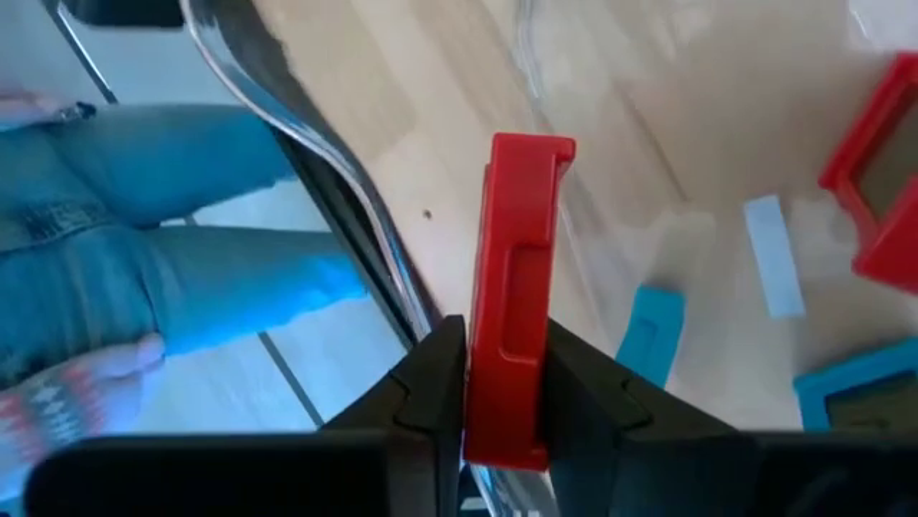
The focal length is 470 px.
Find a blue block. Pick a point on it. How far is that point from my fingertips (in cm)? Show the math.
Where the fingertips would meet: at (501, 335), depth ≈ 10.9 cm
Blue block: at (649, 346), depth ≈ 15.2 cm
Forward = object depth - fingertip depth = 15.2 - 10.9 = 4.3 cm
Right of the fingertips ≈ 5.3 cm
Down from the fingertips ≈ 1.1 cm
Distance = √(forward² + right² + down²) = √(4.3² + 5.3² + 1.1²) = 6.9 cm
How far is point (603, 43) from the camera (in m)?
0.14
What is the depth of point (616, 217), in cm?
16.2
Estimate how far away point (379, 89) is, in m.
0.19
